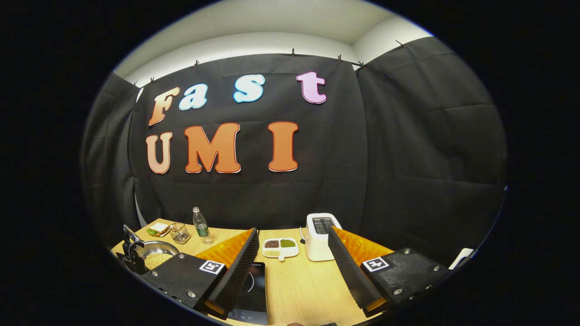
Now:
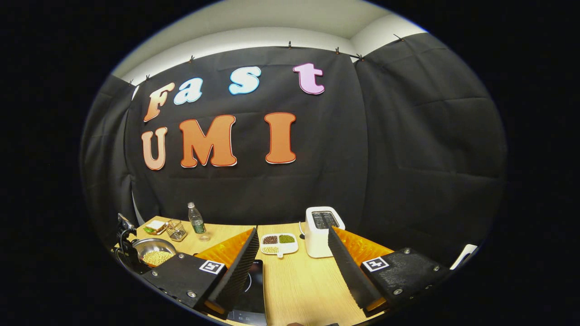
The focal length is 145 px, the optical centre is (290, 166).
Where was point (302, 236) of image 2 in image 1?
[302, 241]
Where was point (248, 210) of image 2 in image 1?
[251, 215]
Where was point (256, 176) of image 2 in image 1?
[258, 183]
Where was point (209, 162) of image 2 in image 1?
[213, 168]
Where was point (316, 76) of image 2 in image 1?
[318, 85]
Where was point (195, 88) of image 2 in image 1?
[200, 94]
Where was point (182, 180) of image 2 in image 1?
[186, 185]
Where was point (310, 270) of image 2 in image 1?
[309, 273]
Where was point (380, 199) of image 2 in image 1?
[379, 206]
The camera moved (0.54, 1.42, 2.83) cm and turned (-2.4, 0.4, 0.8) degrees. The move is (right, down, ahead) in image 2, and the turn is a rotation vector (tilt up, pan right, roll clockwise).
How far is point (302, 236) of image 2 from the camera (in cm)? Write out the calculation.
Match in image 1: (302, 241)
Lens distortion: too large to triangulate
Depth by eye: about 56.7 cm
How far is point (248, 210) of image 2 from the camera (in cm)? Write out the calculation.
Match in image 1: (251, 215)
Lens distortion: too large to triangulate
Depth by eye: about 74.5 cm
